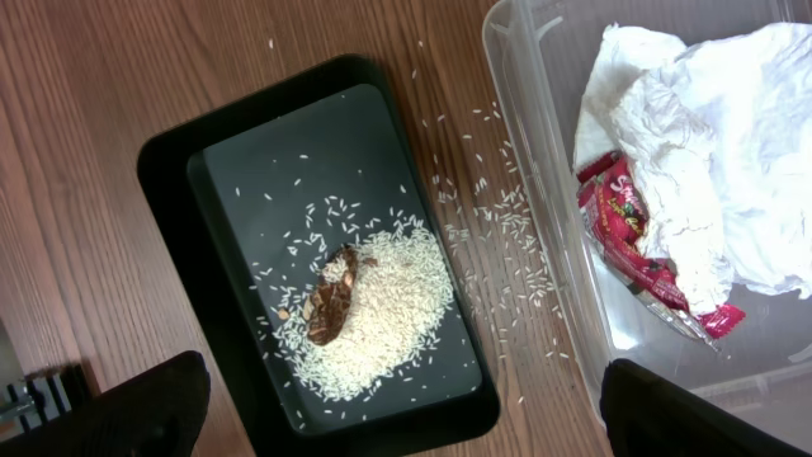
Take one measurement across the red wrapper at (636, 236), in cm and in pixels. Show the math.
True size: about 13.0 cm
Edge pixels: (585, 169), (713, 338)
Apparent size = sqrt((713 - 585)^2 + (338 - 169)^2) = 212 px
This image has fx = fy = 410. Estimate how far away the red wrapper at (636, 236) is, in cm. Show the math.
Depth = focal length * true size / apparent size = 410 * 13.0 / 212 = 25.1 cm
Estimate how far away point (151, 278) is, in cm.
33.9
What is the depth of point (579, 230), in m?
0.25
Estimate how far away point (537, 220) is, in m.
0.30
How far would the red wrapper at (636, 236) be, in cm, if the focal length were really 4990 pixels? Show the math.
Depth = focal length * true size / apparent size = 4990 * 13.0 / 212 = 306.0 cm
